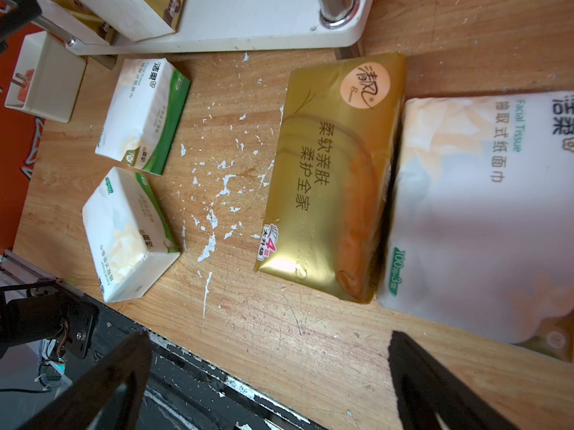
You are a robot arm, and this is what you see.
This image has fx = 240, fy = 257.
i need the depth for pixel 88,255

0.384 meters.

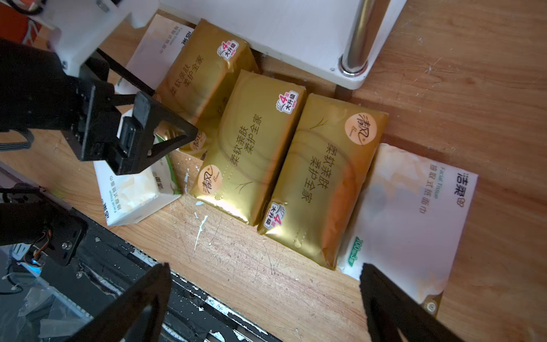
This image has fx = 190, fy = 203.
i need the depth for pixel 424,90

0.255 meters.

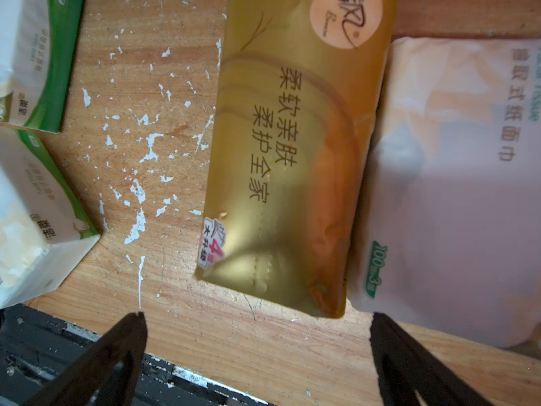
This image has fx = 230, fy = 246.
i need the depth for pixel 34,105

0.205 meters.

